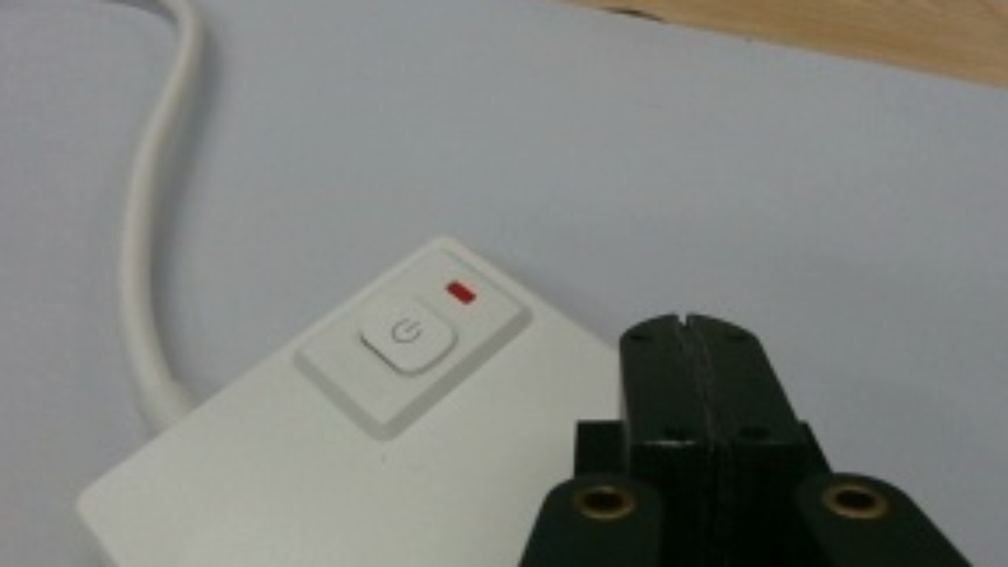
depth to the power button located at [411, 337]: 14.4 cm
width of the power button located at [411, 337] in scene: 1.3 cm
